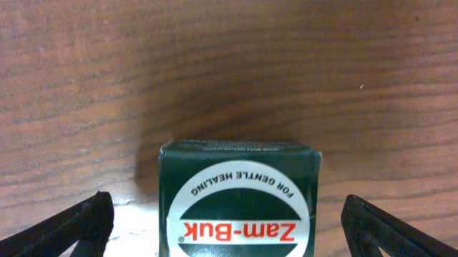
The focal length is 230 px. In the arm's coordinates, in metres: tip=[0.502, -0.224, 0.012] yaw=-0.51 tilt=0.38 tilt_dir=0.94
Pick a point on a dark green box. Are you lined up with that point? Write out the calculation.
Dark green box: pixel (239, 185)
Spot straight below the gripper: (226, 212)
Error right in the image ≈ 0.005 m
Error up in the image ≈ 0.013 m
Image right, in the arm's axes = (cos(yaw), sin(yaw)) = (cos(-0.51), sin(-0.51)) = (0.873, -0.488)
Image up, in the arm's axes = (-sin(yaw), cos(yaw)) = (0.488, 0.873)
Move = error right × image right + error up × image up = 0.005 × (0.873, -0.488) + 0.013 × (0.488, 0.873) = (0.011, 0.009) m
New position = tip + move = (0.502, -0.224) + (0.011, 0.009) = (0.513, -0.215) m
Length of the move = √(0.011² + 0.009²) = 0.014 m
Lined up (within 0.02 m)? 0.014 < 0.02, so yes
